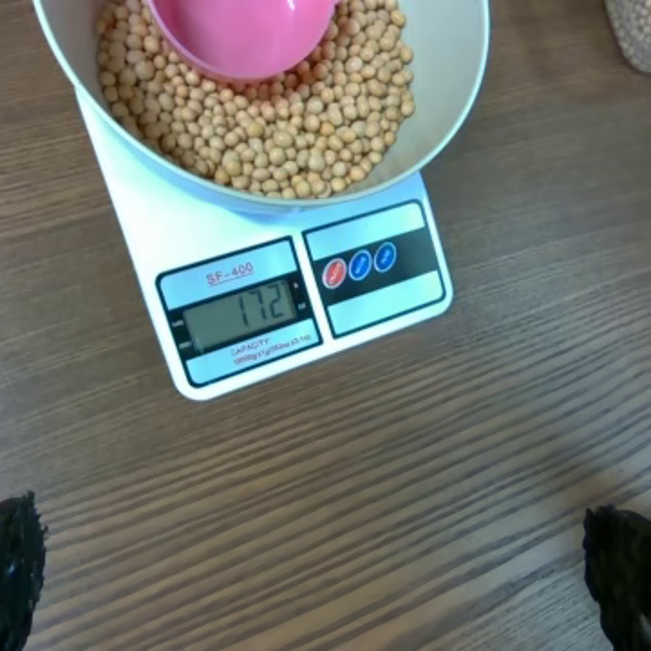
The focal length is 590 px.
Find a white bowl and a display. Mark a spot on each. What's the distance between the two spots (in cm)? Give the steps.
White bowl: pixel (445, 33), depth ≈ 24.7 cm
Display: pixel (252, 310), depth ≈ 28.1 cm
Offset in the image plane ≈ 14.5 cm
Depth offset = 28.1 - 24.7 = 3.4 cm
Distance = sqrt(offset in the image plane^2 + depth offset^2) = sqrt(14.5^2 + 3.4^2) = 14.9 cm
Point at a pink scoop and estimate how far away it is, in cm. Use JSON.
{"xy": [245, 38], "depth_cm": 26.7}
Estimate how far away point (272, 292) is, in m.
0.284
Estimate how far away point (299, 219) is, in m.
0.287
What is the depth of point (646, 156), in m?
0.381
